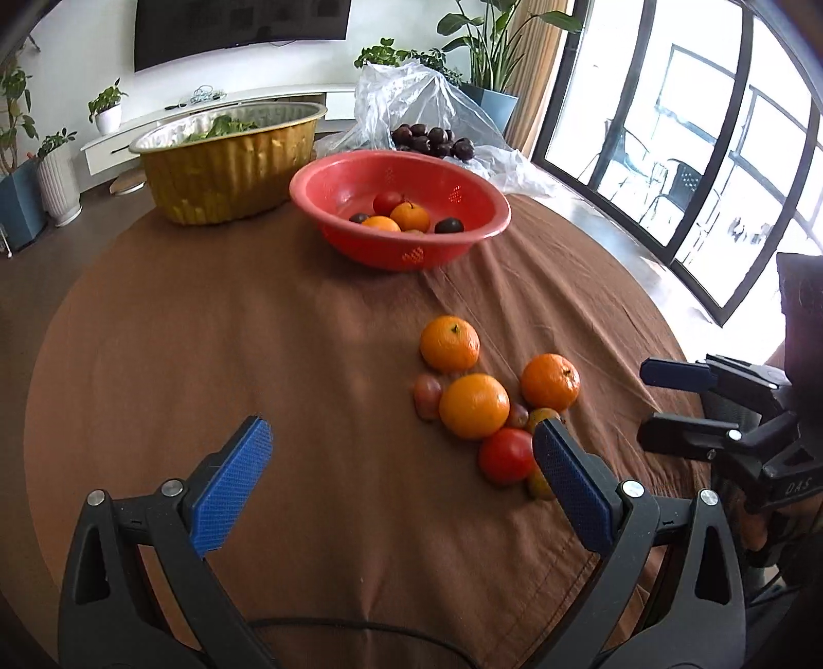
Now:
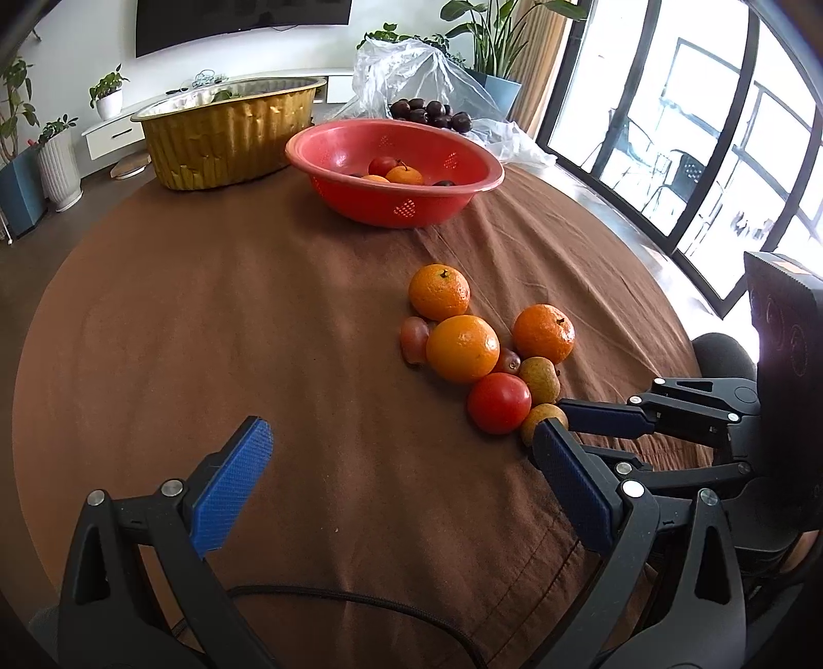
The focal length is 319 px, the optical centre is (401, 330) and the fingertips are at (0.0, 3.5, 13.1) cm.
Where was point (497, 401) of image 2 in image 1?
[506, 455]
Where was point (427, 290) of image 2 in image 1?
[439, 346]
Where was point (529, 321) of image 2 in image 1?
[536, 373]
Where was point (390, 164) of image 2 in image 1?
[395, 200]
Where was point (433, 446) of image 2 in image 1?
[446, 497]
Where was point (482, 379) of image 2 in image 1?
[492, 435]
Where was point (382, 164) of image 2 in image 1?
[387, 200]
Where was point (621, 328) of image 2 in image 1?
[624, 365]
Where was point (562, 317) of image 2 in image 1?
[569, 367]
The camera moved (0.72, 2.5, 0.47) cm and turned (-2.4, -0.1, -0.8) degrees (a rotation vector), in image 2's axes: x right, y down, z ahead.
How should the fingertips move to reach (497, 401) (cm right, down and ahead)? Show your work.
Same point in image 1: (506, 455)
Lens distortion: too large to triangulate
Depth ≈ 14.3 cm
Right of the camera ≈ 4.5 cm
Down from the camera ≈ 3.4 cm
Offset = (right, down, depth) - fingertips = (4.5, 3.4, 14.3) - (0.0, 3.5, 13.1) = (4.5, -0.1, 1.2) cm
Between the fingers? maybe
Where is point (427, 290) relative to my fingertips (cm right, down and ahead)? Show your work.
Same point in image 1: (439, 346)
Lens distortion: small
Corrected for the turn = (439, 346) rotated by (2.4, 0.1, 0.8) degrees = (439, 333)
Shift in y = 333 - 290 = 43 px
Pixels from centre = 333 - 330 = 3 px
Depth = (focal length · move down - pixels from centre · move ahead) / shift = (319 · 2.5 - 3 · 0.47) / 43 = (797.5 - 1.41) / 43 = 796.09 / 43 = 18.5 cm
Right of the camera = (x - centre x) · depth / focal length = (427 - 401) · 18.5 / 319 = 1.5 cm
Down from the camera = (y - centre y) · depth / focal length = (290 - 330) · 18.5 / 319 = -2.3 cm
Offset = (right, down, depth) - fingertips = (1.5, -2.3, 18.5) - (0.0, 3.5, 13.1) = (1.5, -5.8, 5.4) cm
Between the fingers? no
